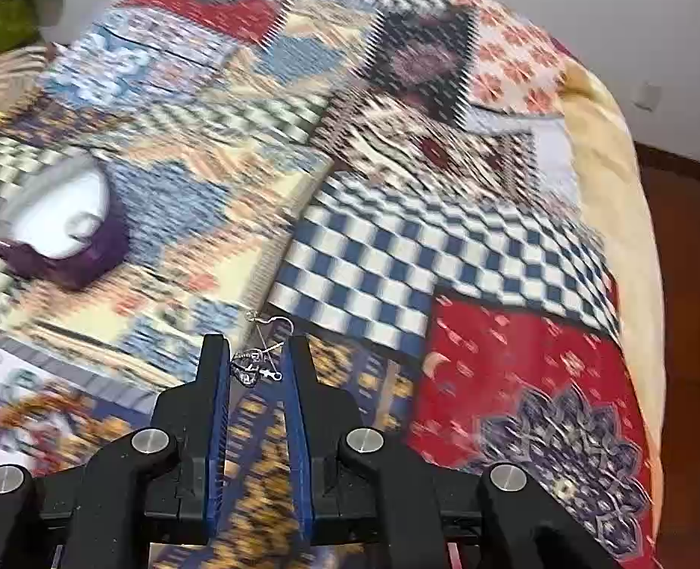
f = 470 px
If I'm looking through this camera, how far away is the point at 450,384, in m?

Its depth is about 0.25 m.

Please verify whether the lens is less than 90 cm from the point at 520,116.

yes

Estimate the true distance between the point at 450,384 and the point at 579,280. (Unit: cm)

About 13 cm, straight-line.

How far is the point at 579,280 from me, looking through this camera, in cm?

Around 30 cm.

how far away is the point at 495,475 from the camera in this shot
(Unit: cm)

Approximately 8 cm.

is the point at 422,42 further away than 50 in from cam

no

